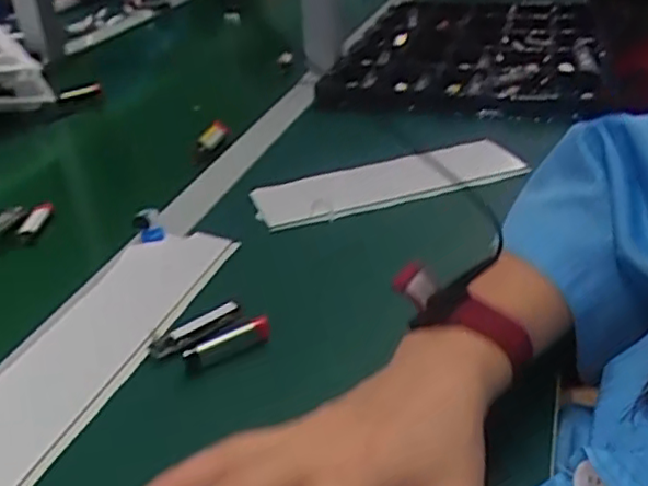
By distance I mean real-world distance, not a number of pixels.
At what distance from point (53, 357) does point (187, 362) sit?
0.096 m

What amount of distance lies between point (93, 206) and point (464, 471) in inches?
38.44

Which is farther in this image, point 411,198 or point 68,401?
point 411,198

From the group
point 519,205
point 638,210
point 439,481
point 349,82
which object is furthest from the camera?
point 349,82

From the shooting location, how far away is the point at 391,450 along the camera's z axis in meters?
0.271

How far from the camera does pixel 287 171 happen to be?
2.103ft

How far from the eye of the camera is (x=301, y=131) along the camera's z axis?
727mm

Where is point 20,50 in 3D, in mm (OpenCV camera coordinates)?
(-386, -244, 874)

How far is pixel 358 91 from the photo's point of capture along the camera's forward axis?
31.02 inches

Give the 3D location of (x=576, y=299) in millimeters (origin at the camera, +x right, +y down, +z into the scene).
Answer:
(131, 29, 358)

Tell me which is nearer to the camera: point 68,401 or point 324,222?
point 68,401

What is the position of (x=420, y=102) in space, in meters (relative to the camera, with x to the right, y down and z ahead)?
(0.107, -0.155, 0.759)

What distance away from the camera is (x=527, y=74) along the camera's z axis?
787mm

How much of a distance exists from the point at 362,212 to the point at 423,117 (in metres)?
0.188

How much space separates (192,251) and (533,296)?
28.5cm

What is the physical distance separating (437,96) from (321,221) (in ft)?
0.919

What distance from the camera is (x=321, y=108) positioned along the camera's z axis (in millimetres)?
759

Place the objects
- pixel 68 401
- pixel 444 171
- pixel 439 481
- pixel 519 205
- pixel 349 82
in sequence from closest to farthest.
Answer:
pixel 439 481 → pixel 519 205 → pixel 68 401 → pixel 444 171 → pixel 349 82

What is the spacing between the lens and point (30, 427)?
0.422 metres

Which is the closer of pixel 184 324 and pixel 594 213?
pixel 594 213

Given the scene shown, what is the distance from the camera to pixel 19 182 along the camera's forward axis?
92.0cm

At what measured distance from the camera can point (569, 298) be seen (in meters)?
0.356

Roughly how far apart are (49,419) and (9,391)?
31mm
